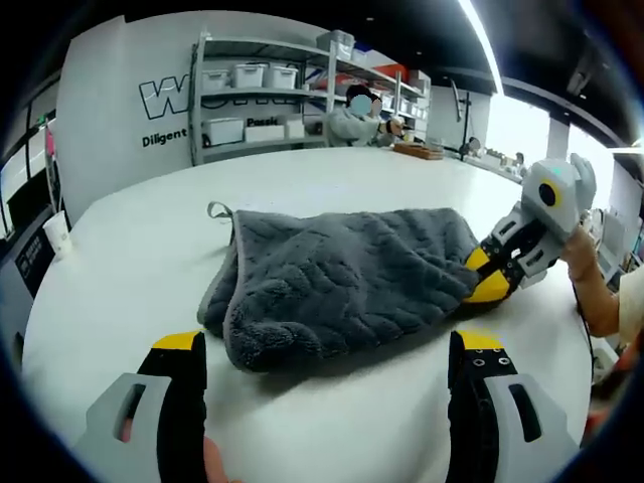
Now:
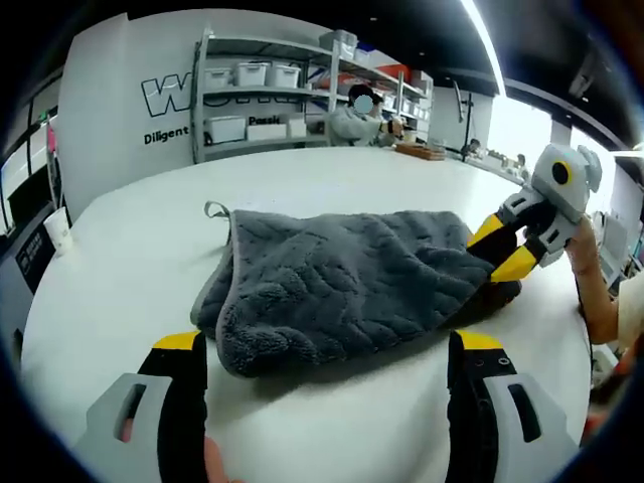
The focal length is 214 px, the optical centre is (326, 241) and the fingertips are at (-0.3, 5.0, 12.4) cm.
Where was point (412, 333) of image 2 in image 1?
[414, 326]
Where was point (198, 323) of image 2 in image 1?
[205, 322]
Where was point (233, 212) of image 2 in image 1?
[236, 213]
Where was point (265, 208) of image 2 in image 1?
[266, 209]
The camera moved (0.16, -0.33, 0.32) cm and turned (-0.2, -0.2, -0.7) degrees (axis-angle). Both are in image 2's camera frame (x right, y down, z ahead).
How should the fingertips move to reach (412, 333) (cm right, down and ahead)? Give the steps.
Match in image 1: (414, 326)
Lens distortion: too large to triangulate
Estimated depth: about 13.2 cm
Right of the camera: about 6.0 cm
Down from the camera: about 6.5 cm
Offset = (right, down, depth) - fingertips = (6.0, 6.5, 13.2) - (-0.3, 5.0, 12.4) = (6.3, 1.5, 0.8) cm
Is that point where the fingertips would close? no
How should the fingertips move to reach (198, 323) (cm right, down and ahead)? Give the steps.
Match in image 1: (205, 322)
Lens distortion: too large to triangulate
Estimated depth: about 13.3 cm
Right of the camera: about -9.7 cm
Down from the camera: about 6.2 cm
Offset = (right, down, depth) - fingertips = (-9.7, 6.2, 13.3) - (-0.3, 5.0, 12.4) = (-9.4, 1.2, 0.9) cm
Is that point where the fingertips would close? no
